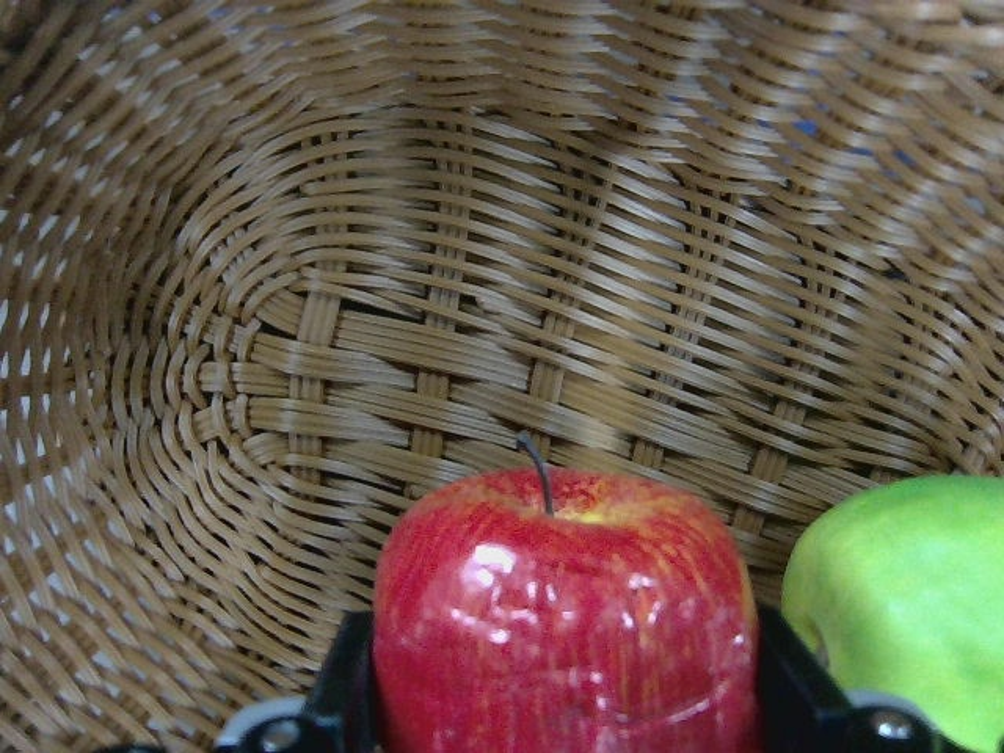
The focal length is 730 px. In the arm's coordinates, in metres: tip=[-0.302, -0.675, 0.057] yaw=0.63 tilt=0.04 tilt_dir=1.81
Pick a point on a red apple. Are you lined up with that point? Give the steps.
Red apple: at (565, 620)
Where the gripper would land: (560, 643)
Error right in the picture ≈ -0.003 m
Error up in the picture ≈ 0.023 m
Picture right, in the arm's axes = (cos(yaw), sin(yaw)) = (cos(0.63), sin(0.63)) = (0.808, 0.589)
Picture up, in the arm's axes = (-sin(yaw), cos(yaw)) = (-0.589, 0.808)
Move = error right × picture right + error up × picture up = -0.003 × (0.808, 0.589) + 0.023 × (-0.589, 0.808) = (-0.016, 0.017) m
New position = tip + move = (-0.302, -0.675) + (-0.016, 0.017) = (-0.318, -0.658) m
Length of the move = √((-0.016)² + 0.017²) = 0.023 m
Lined up (within 0.02 m)? 0.023 ≥ 0.02, so no
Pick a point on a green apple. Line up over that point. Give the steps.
Green apple: at (901, 596)
Where the gripper would land: (560, 643)
Error right in the picture ≈ 0.070 m
Error up in the picture ≈ 0.013 m
Picture right, in the arm's axes = (cos(yaw), sin(yaw)) = (cos(0.63), sin(0.63)) = (0.808, 0.589)
Picture up, in the arm's axes = (-sin(yaw), cos(yaw)) = (-0.589, 0.808)
Move = error right × picture right + error up × picture up = 0.070 × (0.808, 0.589) + 0.013 × (-0.589, 0.808) = (0.049, 0.052) m
New position = tip + move = (-0.302, -0.675) + (0.049, 0.052) = (-0.253, -0.623) m
Length of the move = √(0.049² + 0.052²) = 0.071 m
Already lined up (within 0.02 m)? 0.071 ≥ 0.02, so no
